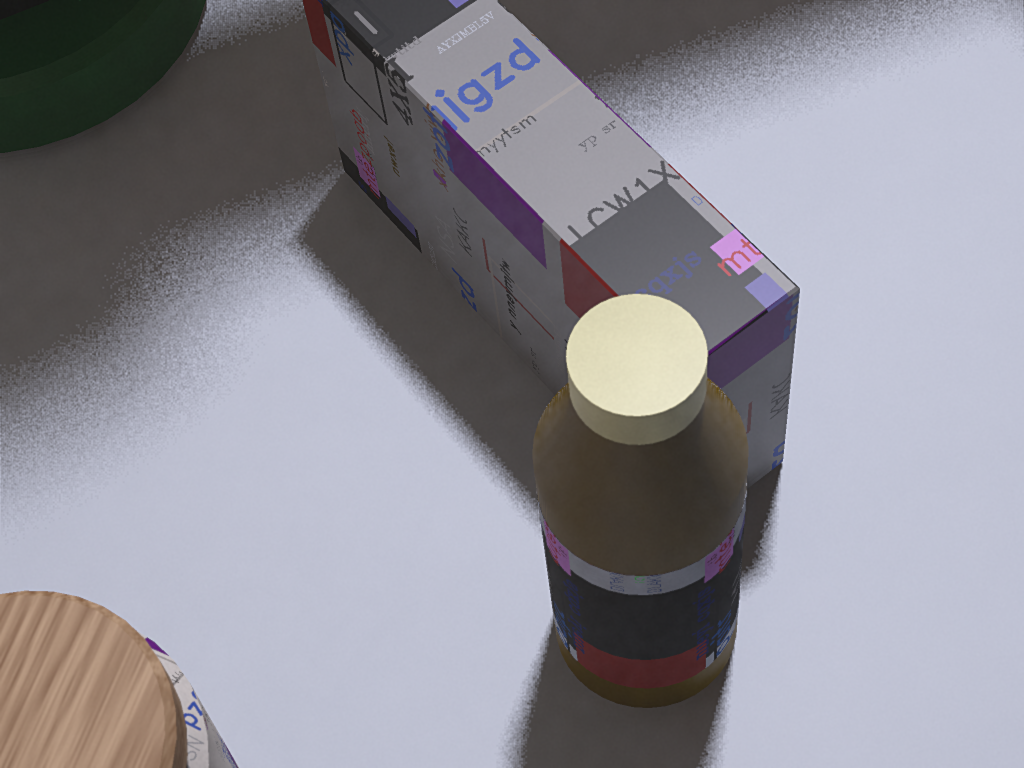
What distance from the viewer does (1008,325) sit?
1.952 ft

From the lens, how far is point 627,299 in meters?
0.44

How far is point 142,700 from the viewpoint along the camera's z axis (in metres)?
0.42

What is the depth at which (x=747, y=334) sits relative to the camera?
0.49 m

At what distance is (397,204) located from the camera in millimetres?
611

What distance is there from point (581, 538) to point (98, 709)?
0.376 ft

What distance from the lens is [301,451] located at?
1.940 feet

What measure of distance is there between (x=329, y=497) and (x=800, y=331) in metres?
0.15

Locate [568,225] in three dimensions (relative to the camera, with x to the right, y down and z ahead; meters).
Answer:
(0.014, -0.040, 0.510)

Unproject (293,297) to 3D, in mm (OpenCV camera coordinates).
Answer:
(-67, -26, 618)

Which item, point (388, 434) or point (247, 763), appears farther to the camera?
point (388, 434)

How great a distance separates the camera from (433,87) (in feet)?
1.75

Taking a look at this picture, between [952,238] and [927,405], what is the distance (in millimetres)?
59

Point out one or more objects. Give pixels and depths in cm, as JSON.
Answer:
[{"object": "box", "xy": [544, 195], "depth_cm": 51.5}]

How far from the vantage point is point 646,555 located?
18.08 inches

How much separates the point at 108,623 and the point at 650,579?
12.5 cm

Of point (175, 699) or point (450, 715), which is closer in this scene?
point (175, 699)

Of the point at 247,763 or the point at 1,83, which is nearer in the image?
the point at 247,763
